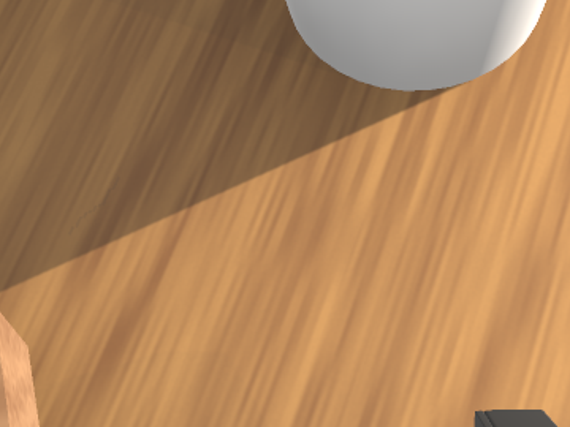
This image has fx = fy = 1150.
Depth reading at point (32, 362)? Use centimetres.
19.4 cm

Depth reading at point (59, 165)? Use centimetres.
21.1 cm

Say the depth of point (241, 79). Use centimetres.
21.6 cm

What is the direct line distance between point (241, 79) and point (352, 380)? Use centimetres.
6.2 cm

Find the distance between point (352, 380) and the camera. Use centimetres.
18.9 cm

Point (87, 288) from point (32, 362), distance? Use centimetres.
1.6 cm

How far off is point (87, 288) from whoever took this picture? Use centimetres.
19.9 cm

